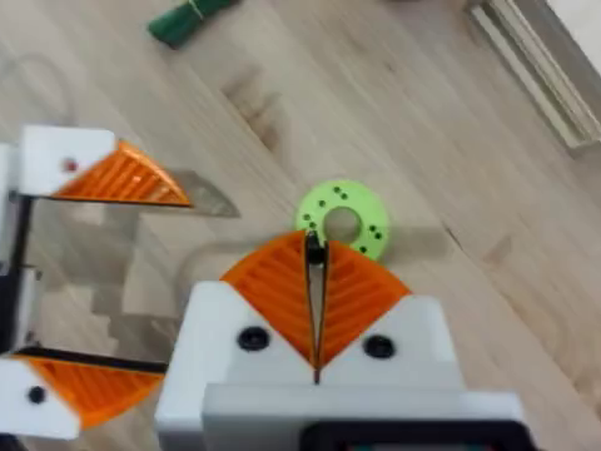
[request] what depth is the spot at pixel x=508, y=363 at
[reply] 446 mm.
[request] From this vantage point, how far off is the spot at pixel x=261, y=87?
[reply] 447 mm.
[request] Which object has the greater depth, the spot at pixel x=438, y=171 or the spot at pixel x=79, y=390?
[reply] The spot at pixel x=438, y=171.
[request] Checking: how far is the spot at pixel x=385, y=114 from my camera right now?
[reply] 449 mm.
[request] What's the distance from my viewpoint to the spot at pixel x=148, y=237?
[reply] 443 mm.
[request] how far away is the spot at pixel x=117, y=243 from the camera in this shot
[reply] 443 mm.
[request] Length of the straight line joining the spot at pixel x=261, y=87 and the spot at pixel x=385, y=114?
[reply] 125 mm.
